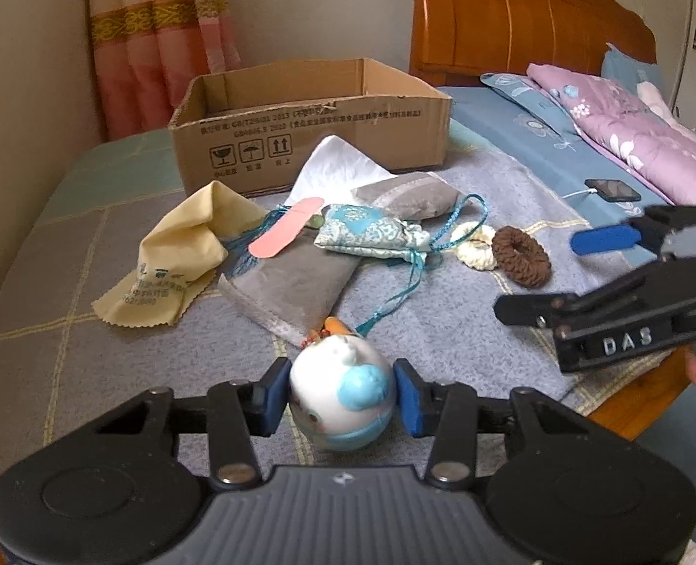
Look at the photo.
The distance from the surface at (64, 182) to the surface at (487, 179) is 49.7 cm.
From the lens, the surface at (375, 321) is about 20.8 cm away.
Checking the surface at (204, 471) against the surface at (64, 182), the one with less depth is the surface at (204, 471).
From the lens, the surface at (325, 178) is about 29.9 cm away.
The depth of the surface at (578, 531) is 3.8 cm.
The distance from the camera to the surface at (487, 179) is 33.4 cm.
